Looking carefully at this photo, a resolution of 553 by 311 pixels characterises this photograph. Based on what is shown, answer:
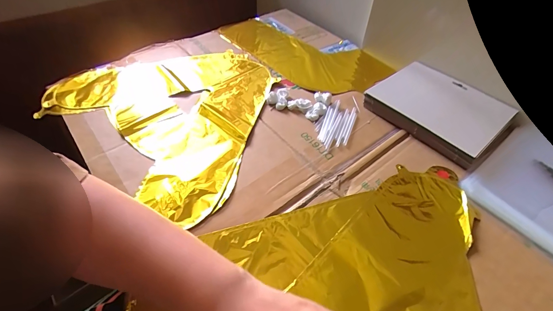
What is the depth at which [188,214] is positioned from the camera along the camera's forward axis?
1.200 ft

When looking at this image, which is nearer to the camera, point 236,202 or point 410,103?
point 236,202

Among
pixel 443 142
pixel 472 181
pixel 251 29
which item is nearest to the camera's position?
pixel 472 181

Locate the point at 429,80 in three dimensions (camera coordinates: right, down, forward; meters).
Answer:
(0.289, -0.141, 0.557)

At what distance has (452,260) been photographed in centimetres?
33.7

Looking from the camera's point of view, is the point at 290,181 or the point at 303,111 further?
the point at 303,111

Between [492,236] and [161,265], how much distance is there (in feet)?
1.255

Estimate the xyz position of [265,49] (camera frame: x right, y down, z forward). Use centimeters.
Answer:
(-2.4, -23.9, 66.2)

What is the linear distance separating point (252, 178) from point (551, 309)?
0.362m

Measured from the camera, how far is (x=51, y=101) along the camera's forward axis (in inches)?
19.93

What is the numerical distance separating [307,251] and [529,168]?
366 mm

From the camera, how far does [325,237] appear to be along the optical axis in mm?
353

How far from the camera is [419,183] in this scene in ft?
1.357

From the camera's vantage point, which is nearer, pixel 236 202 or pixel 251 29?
pixel 236 202

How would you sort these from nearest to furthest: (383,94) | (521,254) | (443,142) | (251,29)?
(521,254) < (443,142) < (383,94) < (251,29)

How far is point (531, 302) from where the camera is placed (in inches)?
12.48

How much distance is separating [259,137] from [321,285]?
235 millimetres

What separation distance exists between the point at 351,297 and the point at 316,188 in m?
0.142

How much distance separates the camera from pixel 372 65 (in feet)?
2.463

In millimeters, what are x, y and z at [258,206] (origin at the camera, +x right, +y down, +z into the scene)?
(-23, 65, 379)

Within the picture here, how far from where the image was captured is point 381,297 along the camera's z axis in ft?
1.019

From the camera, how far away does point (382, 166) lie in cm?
43.5

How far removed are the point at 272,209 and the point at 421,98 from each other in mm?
364
